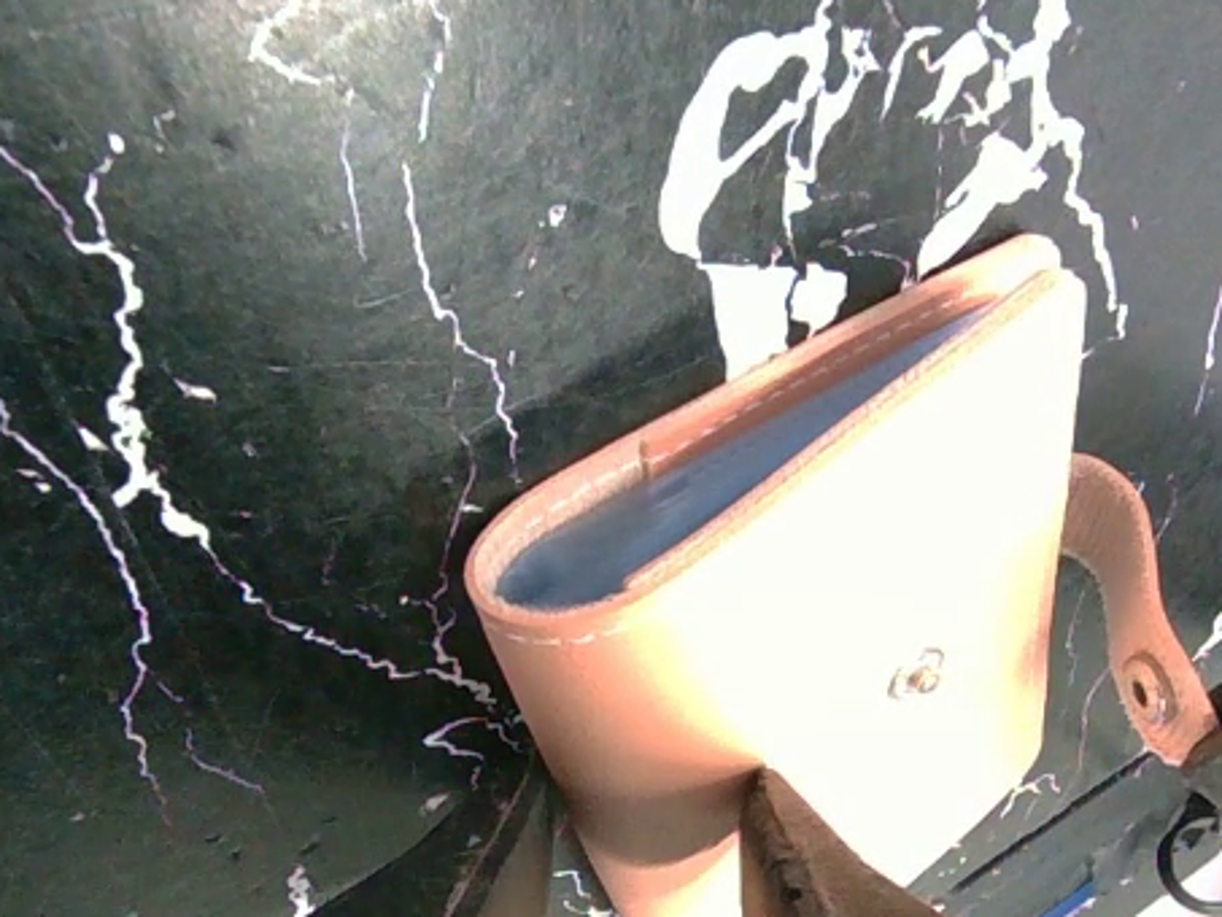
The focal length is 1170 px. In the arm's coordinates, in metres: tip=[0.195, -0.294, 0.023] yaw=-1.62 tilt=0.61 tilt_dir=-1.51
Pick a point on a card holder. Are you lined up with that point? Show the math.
Card holder: pixel (802, 583)
Spot straight below the gripper: (637, 773)
Offset right in the image ≈ 0.013 m
Offset up in the image ≈ 0.036 m
Image right, in the arm's axes = (cos(yaw), sin(yaw)) = (cos(-1.62), sin(-1.62)) = (-0.049, -0.999)
Image up, in the arm's axes = (-sin(yaw), cos(yaw)) = (0.999, -0.049)
Move = offset right × image right + offset up × image up = 0.013 × (-0.049, -0.999) + 0.036 × (0.999, -0.049) = (0.035, -0.015) m
New position = tip + move = (0.195, -0.294) + (0.035, -0.015) = (0.230, -0.309) m
Length of the move = √(0.035² + (-0.015)²) = 0.038 m
Lined up (within 0.02 m)? 0.038 ≥ 0.02, so no
